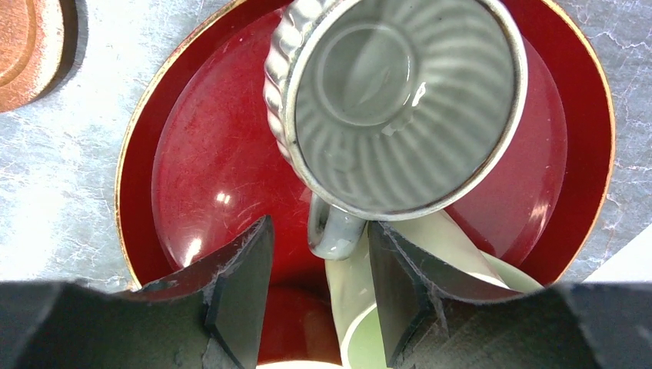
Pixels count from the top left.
Prompt: camera to the grey striped mug near (x=399, y=100) distance pls
Report lengths in centimeters. Leave out the unit.
Response: 14.9

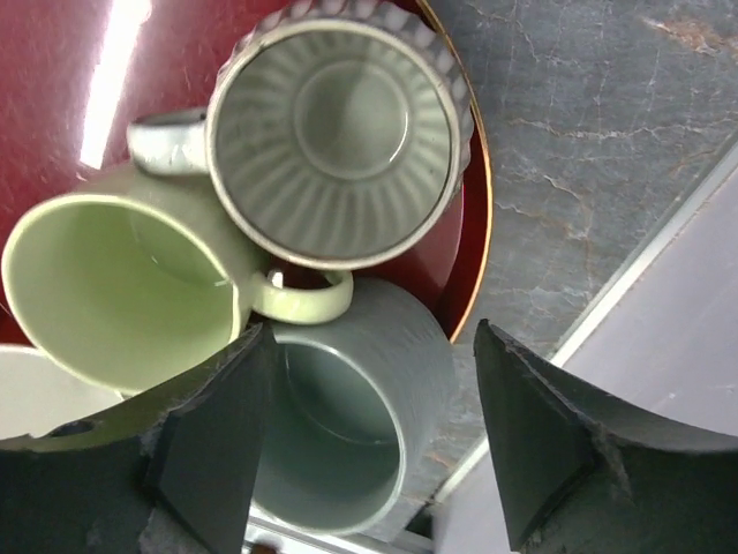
Prompt: camera to the striped grey cup near (x=337, y=127) distance pls
Report lengths in centimeters. Leave out the unit.
Response: 22.0

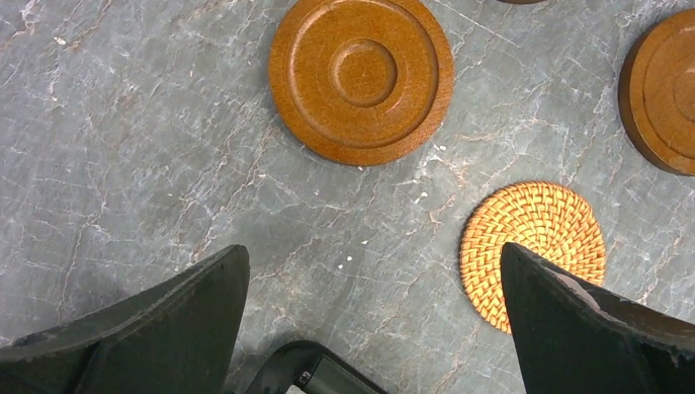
Prompt: camera to the surface at (x=620, y=233) distance pls
Report lengths in centimeters. Leave out the unit.
Response: 27.8

